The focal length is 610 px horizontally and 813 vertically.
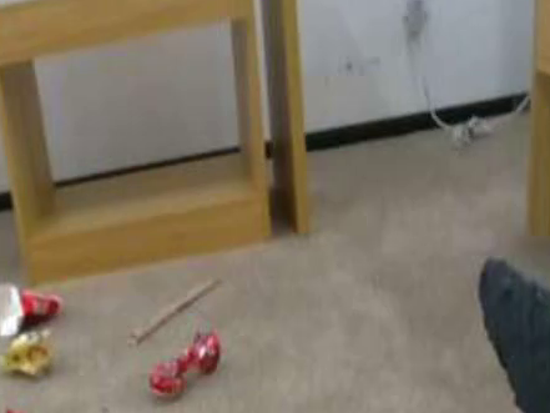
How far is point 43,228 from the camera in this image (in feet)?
4.505

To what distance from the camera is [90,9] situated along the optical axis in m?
1.259

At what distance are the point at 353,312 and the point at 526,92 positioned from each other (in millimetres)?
1312

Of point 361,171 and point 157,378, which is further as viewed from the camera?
point 361,171

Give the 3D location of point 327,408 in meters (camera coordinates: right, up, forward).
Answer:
(0.072, -0.219, 0.867)

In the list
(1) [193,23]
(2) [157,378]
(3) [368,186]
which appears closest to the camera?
(2) [157,378]

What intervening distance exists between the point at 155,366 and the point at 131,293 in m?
0.277

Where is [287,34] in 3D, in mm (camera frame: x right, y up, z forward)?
(18, 274, 1330)

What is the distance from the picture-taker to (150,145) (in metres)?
1.944

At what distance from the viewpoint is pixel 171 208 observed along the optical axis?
54.80 inches

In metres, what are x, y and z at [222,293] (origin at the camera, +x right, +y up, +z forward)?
(-0.112, -0.133, 1.209)

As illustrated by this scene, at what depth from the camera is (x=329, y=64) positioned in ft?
6.665

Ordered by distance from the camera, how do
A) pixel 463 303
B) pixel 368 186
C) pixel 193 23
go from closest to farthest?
pixel 463 303 < pixel 193 23 < pixel 368 186

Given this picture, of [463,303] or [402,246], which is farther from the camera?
[402,246]

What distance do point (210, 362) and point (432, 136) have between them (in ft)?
4.192

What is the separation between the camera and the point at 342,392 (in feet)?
2.935

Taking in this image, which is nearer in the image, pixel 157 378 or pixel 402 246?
pixel 157 378

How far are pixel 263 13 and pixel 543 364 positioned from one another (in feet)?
4.878

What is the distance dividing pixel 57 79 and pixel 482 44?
1367 mm

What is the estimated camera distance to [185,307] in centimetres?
116.8

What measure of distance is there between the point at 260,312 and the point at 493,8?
52.40 inches

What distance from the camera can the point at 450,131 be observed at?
2.040 metres

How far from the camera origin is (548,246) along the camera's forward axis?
4.137ft
